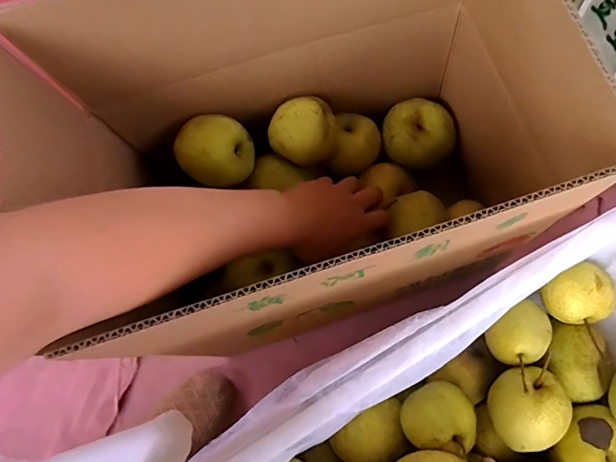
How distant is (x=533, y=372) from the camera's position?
387 mm

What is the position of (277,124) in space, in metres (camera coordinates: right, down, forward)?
(-0.030, -0.116, 0.511)

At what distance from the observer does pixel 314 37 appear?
47.7 cm

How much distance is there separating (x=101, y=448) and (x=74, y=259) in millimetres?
139

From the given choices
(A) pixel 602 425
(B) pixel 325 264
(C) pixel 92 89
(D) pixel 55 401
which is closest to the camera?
(B) pixel 325 264

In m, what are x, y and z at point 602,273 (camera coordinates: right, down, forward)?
(0.278, 0.040, 0.394)

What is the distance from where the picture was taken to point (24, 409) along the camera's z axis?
0.60 metres

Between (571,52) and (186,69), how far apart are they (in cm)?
34.1

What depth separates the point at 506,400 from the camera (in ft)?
1.26

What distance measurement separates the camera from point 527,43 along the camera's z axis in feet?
1.18

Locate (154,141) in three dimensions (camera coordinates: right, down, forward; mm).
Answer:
(-165, -98, 534)

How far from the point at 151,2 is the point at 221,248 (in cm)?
20.0

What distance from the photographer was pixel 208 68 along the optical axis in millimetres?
470

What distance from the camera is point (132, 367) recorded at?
0.64 meters

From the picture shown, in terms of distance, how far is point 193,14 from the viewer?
0.40m

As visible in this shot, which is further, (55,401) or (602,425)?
(55,401)

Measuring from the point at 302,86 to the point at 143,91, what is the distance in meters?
0.17

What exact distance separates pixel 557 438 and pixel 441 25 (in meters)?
0.43

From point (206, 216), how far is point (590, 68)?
28.3cm

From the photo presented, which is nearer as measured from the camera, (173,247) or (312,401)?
(173,247)

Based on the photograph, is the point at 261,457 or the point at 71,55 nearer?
the point at 261,457

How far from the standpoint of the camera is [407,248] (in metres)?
0.30

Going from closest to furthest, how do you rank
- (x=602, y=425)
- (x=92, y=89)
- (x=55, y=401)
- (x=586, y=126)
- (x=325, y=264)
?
(x=325, y=264)
(x=586, y=126)
(x=602, y=425)
(x=92, y=89)
(x=55, y=401)
